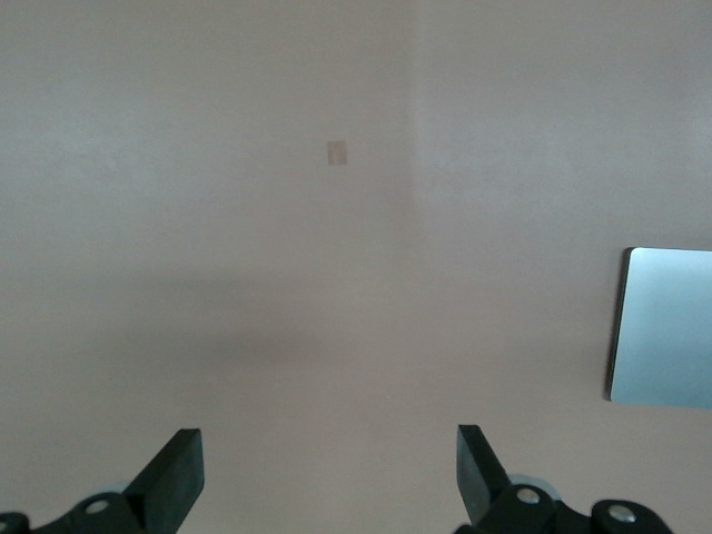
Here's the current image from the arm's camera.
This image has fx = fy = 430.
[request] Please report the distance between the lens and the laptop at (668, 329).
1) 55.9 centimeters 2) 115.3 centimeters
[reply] 1)
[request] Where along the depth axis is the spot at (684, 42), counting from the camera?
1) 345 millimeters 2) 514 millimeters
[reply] 2)
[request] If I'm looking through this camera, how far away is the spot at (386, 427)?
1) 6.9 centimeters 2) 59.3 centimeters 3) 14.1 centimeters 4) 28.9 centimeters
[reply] 2)
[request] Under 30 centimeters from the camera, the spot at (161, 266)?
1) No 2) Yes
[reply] 1)
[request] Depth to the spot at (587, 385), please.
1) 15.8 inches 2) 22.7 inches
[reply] 2)
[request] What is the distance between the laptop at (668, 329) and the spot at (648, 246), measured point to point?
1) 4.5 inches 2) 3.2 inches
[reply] 1)
